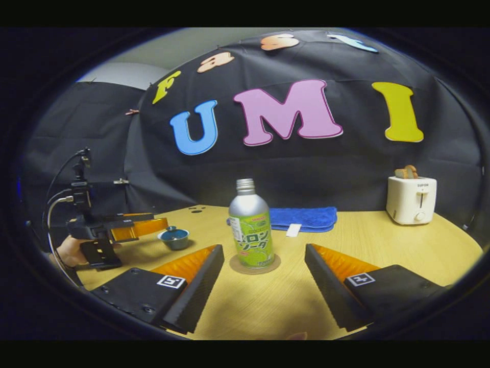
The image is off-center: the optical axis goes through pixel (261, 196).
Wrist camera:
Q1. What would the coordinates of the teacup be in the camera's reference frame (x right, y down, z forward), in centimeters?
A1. (-21.0, 11.2, 31.5)

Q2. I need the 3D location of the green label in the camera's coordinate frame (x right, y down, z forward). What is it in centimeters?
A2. (-1.7, 5.6, 22.0)

